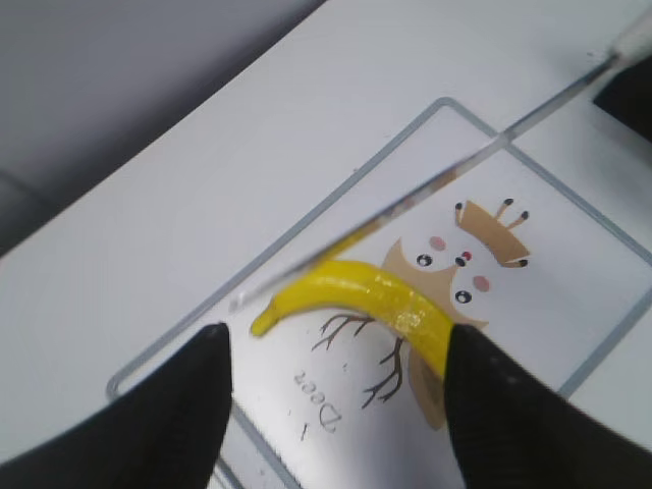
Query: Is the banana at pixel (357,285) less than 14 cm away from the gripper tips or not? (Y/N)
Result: N
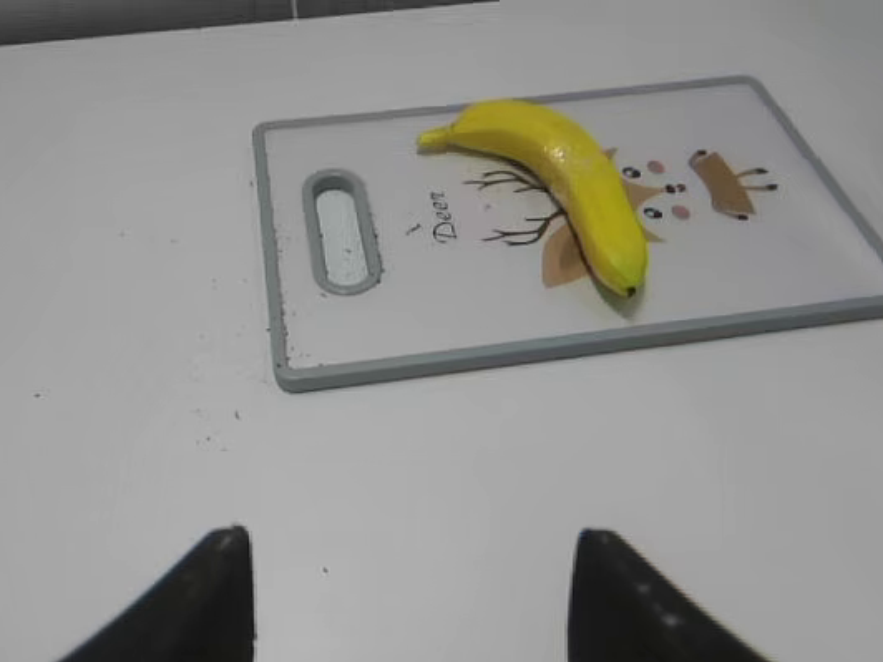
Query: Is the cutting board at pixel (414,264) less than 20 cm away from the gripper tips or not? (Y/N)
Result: N
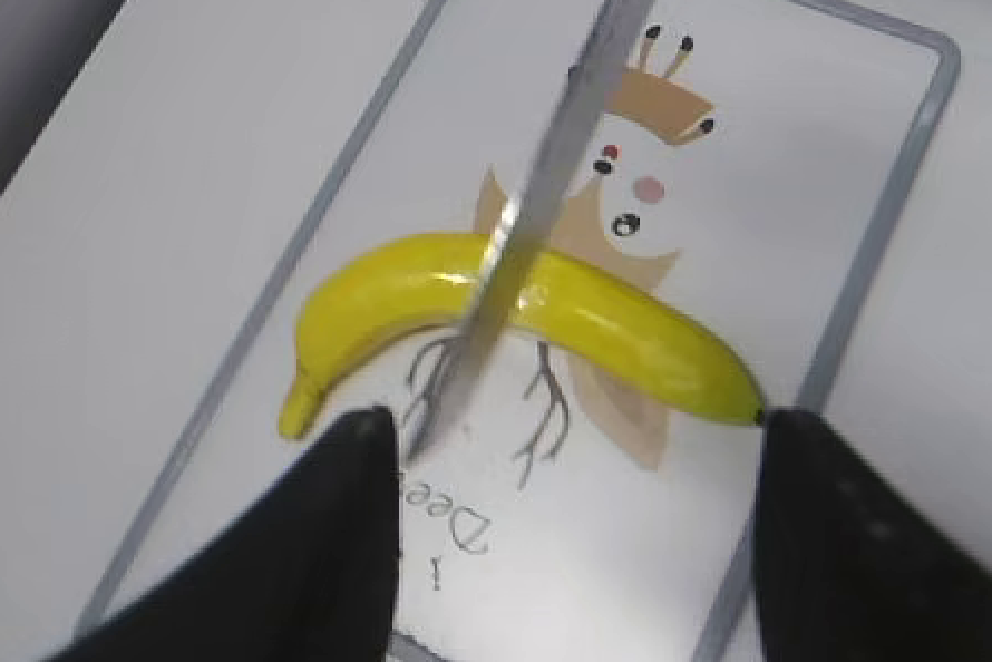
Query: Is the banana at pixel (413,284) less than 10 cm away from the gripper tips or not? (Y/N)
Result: N
